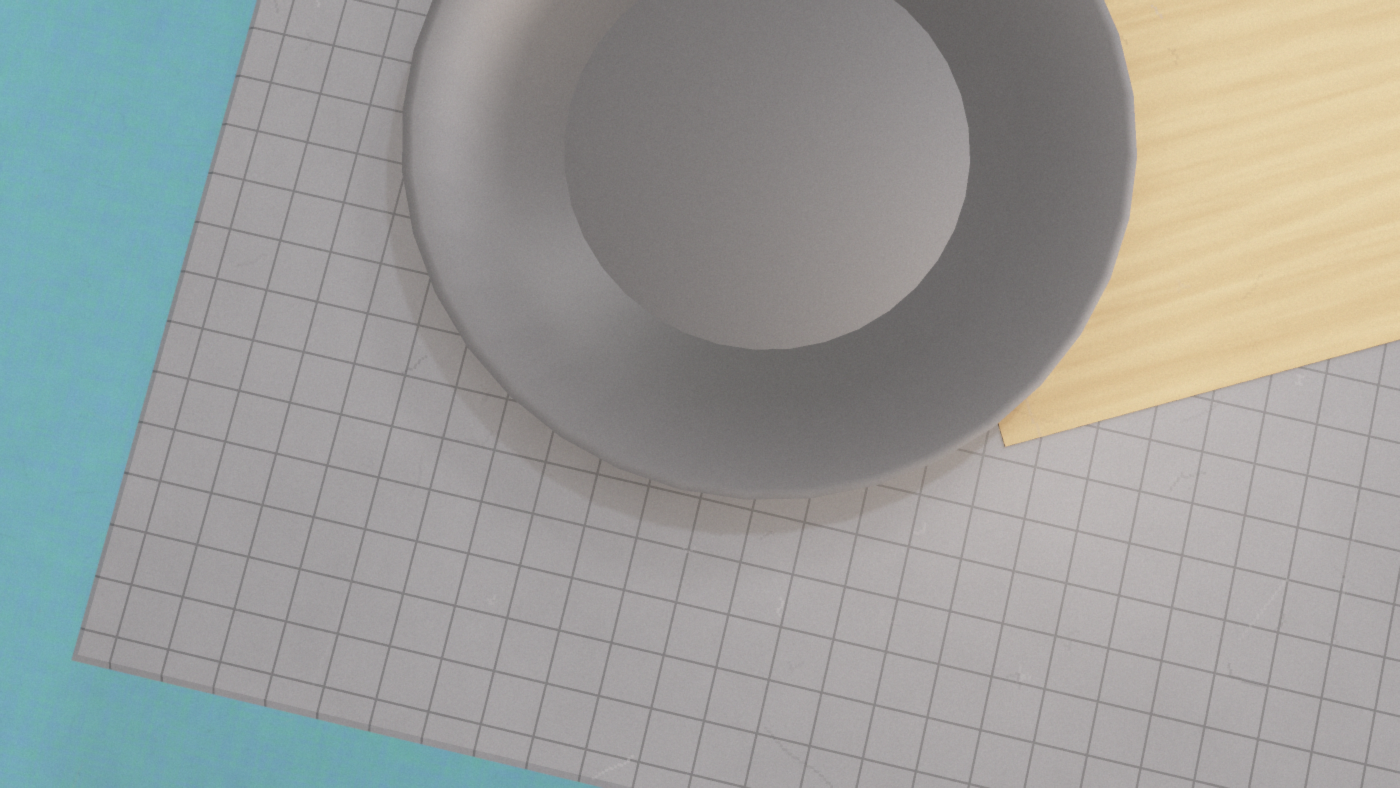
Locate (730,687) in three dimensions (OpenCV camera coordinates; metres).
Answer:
(0.008, 0.078, 0.489)

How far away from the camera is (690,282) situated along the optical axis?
500 millimetres

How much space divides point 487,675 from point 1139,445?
18.7 centimetres

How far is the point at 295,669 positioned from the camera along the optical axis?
49.1 centimetres

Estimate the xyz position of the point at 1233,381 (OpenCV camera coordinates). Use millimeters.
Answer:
(145, -3, 499)

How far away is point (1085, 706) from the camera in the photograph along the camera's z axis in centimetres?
48.8

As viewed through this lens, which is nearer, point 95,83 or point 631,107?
point 631,107

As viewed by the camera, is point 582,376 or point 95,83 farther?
point 95,83

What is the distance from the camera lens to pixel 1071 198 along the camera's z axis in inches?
19.35

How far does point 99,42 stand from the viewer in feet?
4.488

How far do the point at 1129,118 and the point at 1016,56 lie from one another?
3.6 cm

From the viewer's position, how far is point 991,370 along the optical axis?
1.586 ft

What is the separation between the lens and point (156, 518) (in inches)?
19.58

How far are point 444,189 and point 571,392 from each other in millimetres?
65

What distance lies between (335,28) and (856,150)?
0.151m

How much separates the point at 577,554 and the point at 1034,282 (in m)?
0.143

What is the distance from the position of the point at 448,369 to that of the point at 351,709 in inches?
3.74

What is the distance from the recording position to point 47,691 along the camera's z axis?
4.257ft

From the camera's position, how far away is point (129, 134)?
135.7 cm

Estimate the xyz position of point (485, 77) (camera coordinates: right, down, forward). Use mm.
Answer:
(-58, -86, 499)
